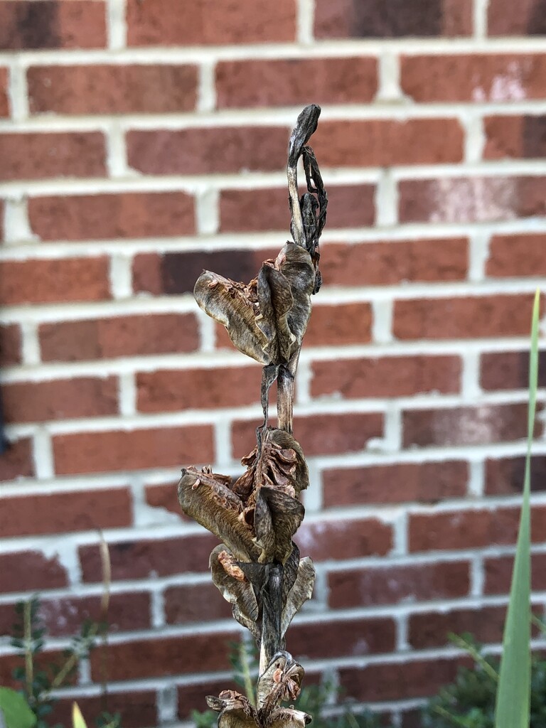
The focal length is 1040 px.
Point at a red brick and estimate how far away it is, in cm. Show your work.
Location: (111, 89)
Endpoints: (28, 89), (195, 88)
Size in the image = sqrt((195 - 28)^2 + (89 - 88)^2) = 167 px
Actual size ≈ 19.3 cm
Distance = focal length * actual size / size in the image = 1040 * 19.3 / 167 = 120.2 cm
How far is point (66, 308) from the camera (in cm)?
126.1
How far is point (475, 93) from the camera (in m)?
1.248
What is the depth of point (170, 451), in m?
1.312
